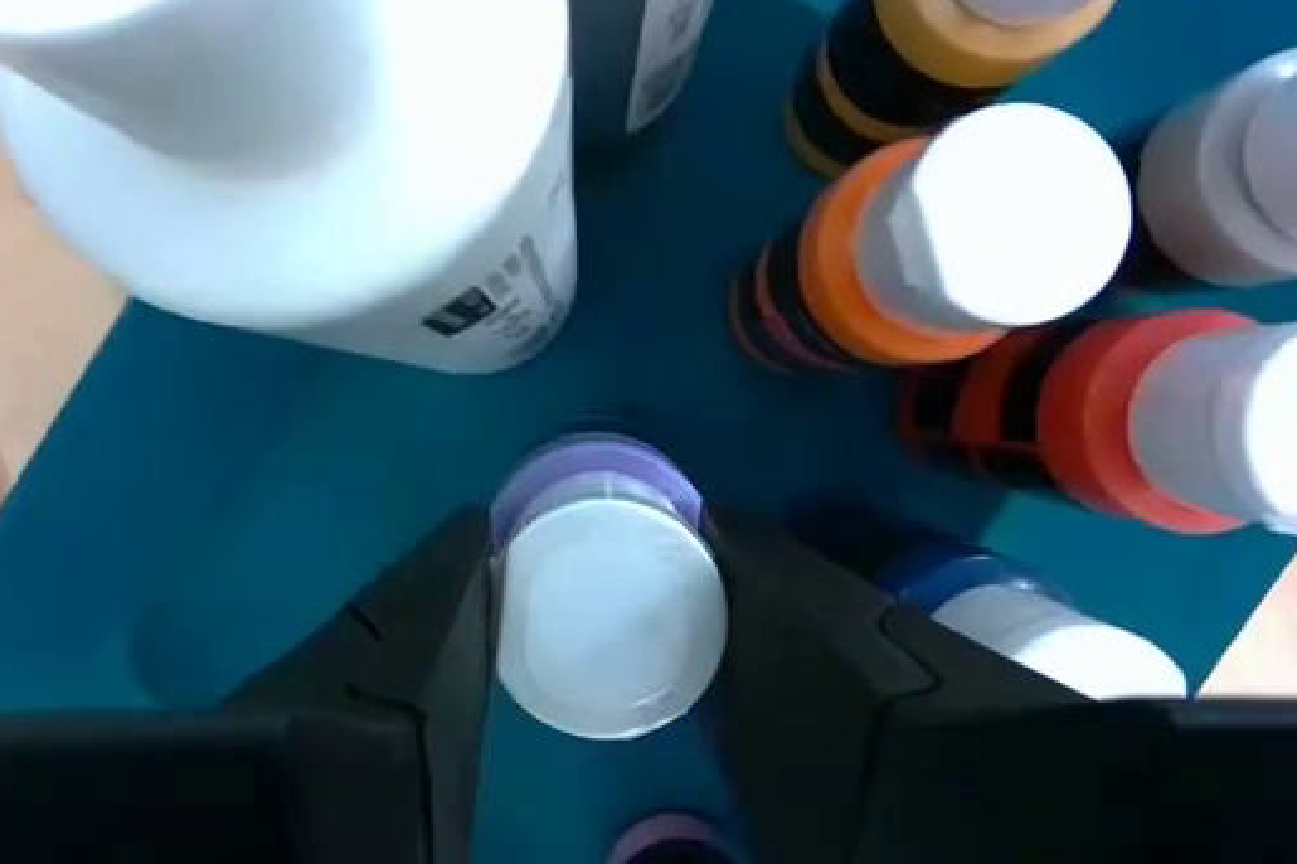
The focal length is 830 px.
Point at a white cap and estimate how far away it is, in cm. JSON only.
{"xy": [998, 225], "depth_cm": 9.8}
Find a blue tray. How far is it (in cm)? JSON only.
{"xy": [253, 459], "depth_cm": 20.5}
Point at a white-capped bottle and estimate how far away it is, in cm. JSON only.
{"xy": [280, 119], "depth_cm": 5.5}
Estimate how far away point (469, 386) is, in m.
0.204
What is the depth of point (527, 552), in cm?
9.1
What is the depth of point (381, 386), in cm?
20.5
